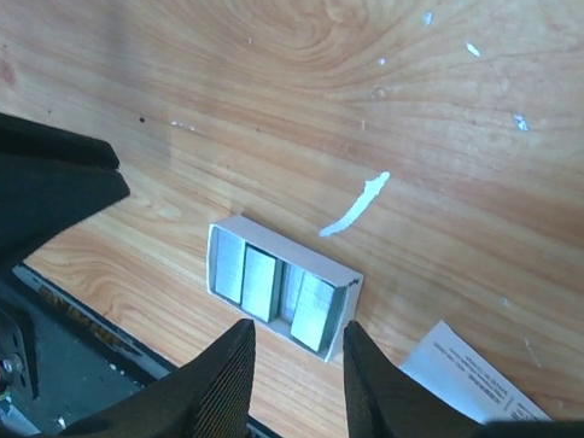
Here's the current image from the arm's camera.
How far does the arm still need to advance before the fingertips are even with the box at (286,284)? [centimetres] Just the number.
2.6
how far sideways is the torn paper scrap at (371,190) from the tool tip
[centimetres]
2.1 right
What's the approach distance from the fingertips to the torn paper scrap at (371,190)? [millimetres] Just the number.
35
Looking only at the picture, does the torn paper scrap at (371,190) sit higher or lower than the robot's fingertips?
higher
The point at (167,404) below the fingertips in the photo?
yes
